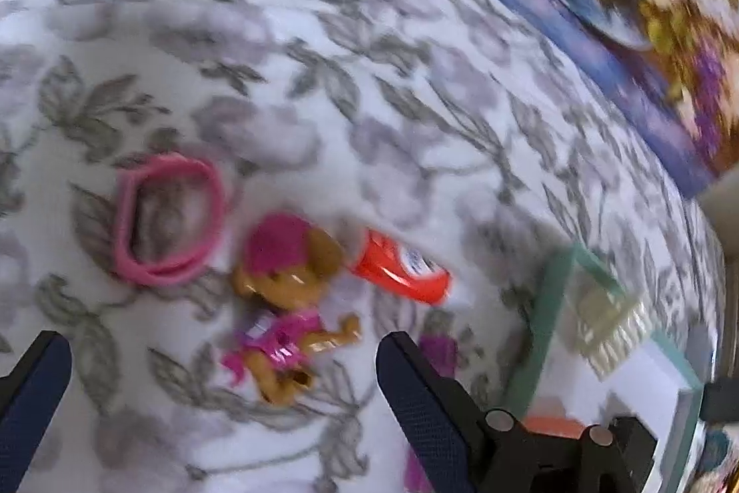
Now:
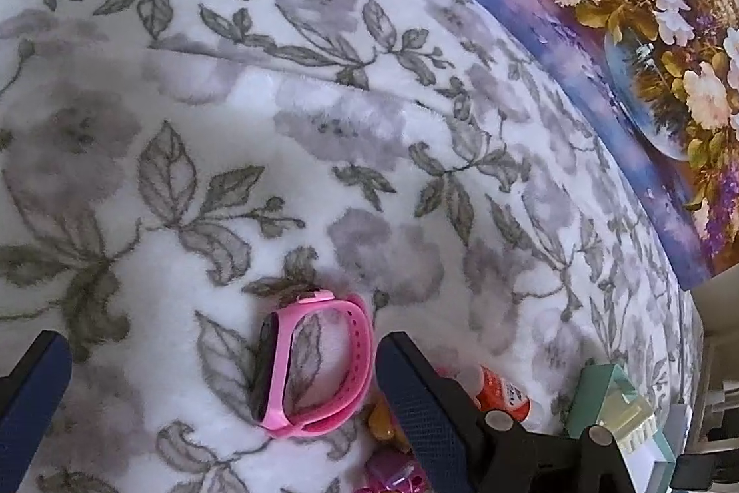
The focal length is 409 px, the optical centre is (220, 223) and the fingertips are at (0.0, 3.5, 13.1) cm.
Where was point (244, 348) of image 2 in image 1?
[110, 210]
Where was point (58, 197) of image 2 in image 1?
out of view
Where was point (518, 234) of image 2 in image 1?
[419, 110]
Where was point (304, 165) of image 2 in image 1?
[173, 67]
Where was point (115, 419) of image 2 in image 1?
[6, 274]
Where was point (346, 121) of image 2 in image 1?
[214, 31]
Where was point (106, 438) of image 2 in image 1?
out of view
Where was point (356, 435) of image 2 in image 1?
[226, 298]
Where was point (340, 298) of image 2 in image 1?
[190, 159]
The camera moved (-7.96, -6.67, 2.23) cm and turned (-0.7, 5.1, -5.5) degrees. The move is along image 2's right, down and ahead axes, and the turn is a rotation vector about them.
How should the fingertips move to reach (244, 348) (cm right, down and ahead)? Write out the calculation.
In image 1: (110, 210)
Lens distortion: small
Corrected for the turn = (110, 210) rotated by (0.7, -5.1, 5.5) degrees = (72, 192)
Parallax in x = 72 - 244 = -172 px
Pixels from centre = 72 - 220 = -148 px
Depth = (focal length * move right - pixels from centre * move ahead) / parallax = (409 * (-7.96) - (-148) * 2.23) / (-172) = (-3255.64 - (-330.04)) / (-172) = -2925.6 / (-172) = 17.0 cm
Right of the camera = (x - centre x) * depth / focal length = (244 - 220) * 17.0 / 409 = 1.0 cm
Down from the camera = (y - centre y) * depth / focal length = (348 - 223) * 17.0 / 409 = 5.2 cm
Offset = (right, down, depth) - fingertips = (1.0, 5.2, 17.0) - (0.0, 3.5, 13.1) = (1.0, 1.7, 3.9) cm
Is that point where the fingertips would close? no
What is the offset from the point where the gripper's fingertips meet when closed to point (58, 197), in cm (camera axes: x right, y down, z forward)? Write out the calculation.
In image 1: out of view, so can't triangulate
Depth ≈ 17.0 cm
Right of the camera ≈ -7.1 cm
Down from the camera ≈ -1.1 cm
Offset = (right, down, depth) - fingertips = (-7.1, -1.1, 17.0) - (0.0, 3.5, 13.1) = (-7.1, -4.6, 3.9) cm
Is that point where the fingertips would close? no
